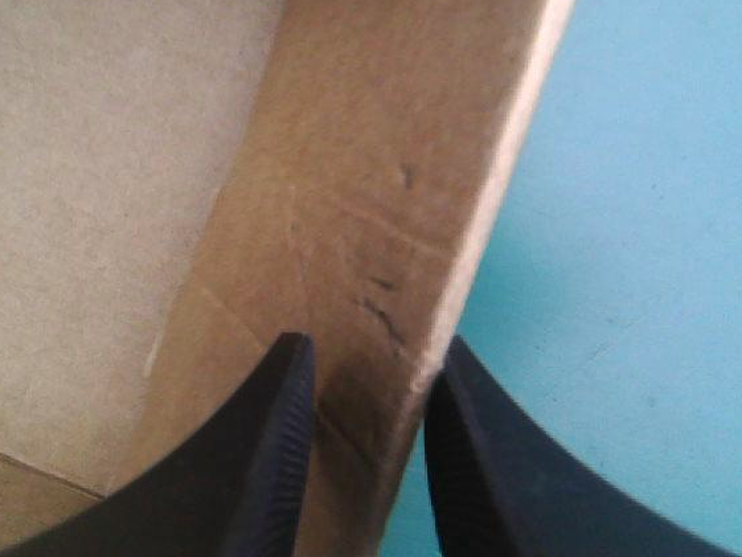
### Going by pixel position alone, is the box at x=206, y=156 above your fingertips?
yes

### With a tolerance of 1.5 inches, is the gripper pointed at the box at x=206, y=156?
no

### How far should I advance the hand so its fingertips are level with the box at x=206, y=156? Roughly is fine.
0.10 meters

